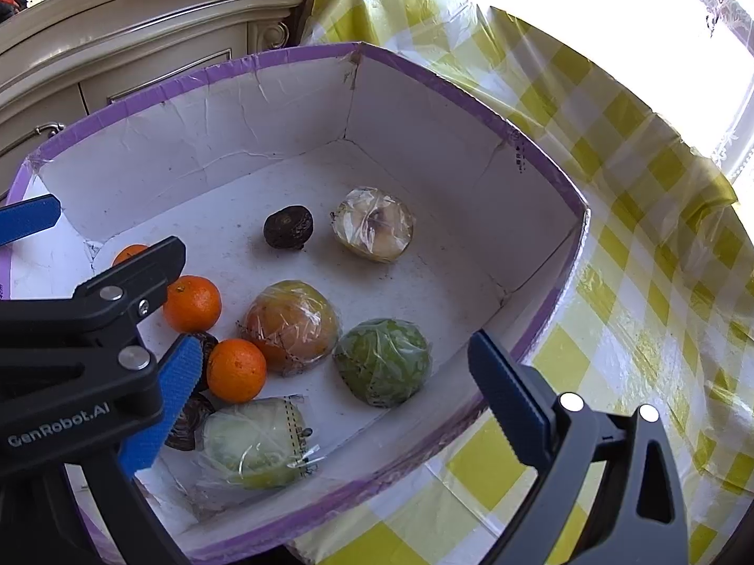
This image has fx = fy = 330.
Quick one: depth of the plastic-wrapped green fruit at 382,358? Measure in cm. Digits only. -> 18.5
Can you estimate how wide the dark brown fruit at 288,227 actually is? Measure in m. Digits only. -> 0.038
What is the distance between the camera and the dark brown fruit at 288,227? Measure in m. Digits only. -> 0.239
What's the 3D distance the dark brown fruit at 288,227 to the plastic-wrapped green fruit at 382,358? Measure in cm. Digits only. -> 11.5
